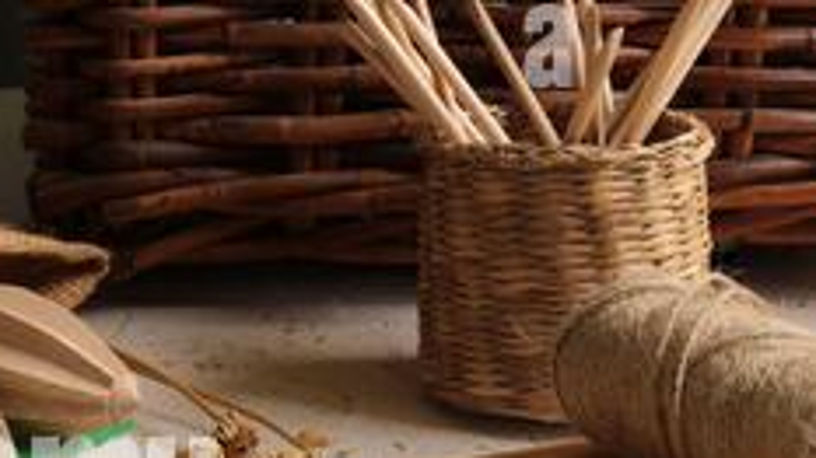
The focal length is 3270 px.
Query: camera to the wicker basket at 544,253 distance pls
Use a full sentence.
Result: Judging by eye, the wicker basket at 544,253 is 119.1 cm from the camera.
